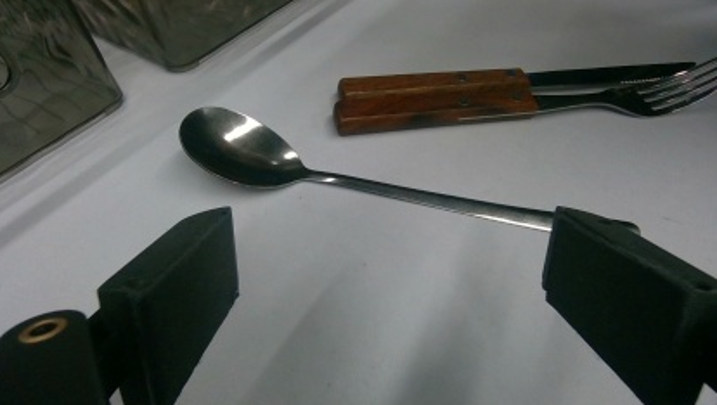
1. Which has the larger distance to the camera, the point at (x=245, y=68) or the point at (x=345, y=307)?
point at (x=245, y=68)
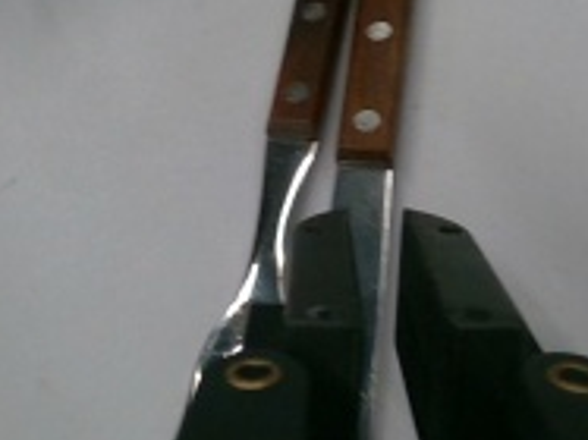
2. Which has the larger distance to the camera, the point at (x=7, y=331) or the point at (x=196, y=17)?
point at (x=196, y=17)
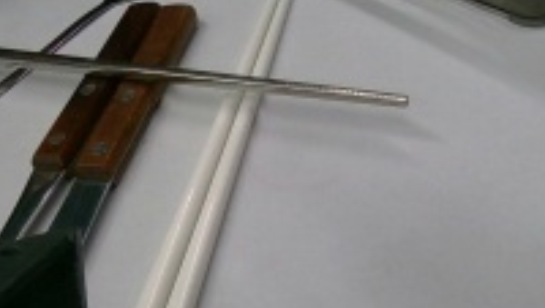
3. Which has the larger distance to the camera, the point at (x=483, y=39) or the point at (x=478, y=159)?
point at (x=483, y=39)
